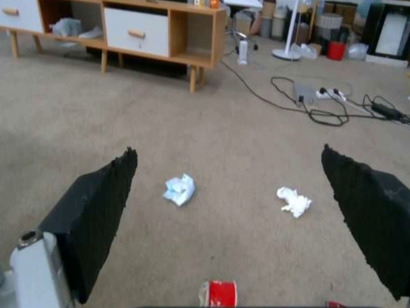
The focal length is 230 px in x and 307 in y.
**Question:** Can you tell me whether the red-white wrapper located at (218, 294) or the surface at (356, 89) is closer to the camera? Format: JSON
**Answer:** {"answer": "red-white wrapper located at (218, 294)"}

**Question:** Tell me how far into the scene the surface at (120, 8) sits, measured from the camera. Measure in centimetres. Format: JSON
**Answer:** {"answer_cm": 150.7}

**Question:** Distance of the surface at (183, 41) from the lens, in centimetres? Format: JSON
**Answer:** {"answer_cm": 161.2}

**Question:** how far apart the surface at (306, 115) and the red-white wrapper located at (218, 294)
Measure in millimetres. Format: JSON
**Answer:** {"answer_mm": 1126}

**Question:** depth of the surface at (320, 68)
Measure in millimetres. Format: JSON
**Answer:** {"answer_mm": 2304}

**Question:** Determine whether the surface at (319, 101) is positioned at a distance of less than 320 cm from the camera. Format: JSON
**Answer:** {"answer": true}

